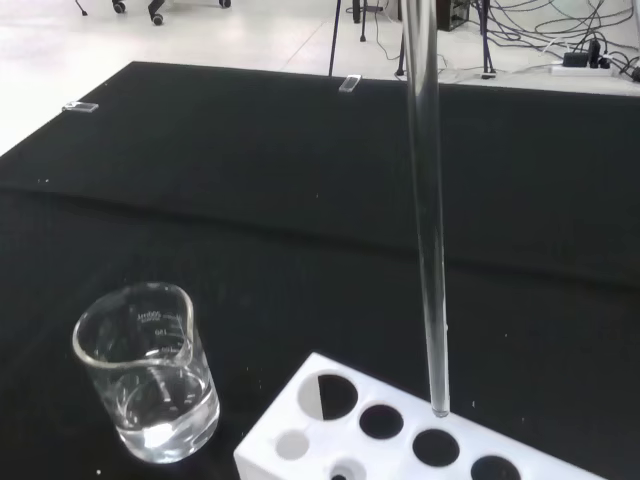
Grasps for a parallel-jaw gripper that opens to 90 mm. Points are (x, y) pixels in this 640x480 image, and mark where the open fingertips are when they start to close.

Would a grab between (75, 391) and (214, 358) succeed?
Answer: Yes

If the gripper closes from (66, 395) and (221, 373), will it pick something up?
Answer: Yes

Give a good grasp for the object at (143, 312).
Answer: [[68, 384], [215, 324]]

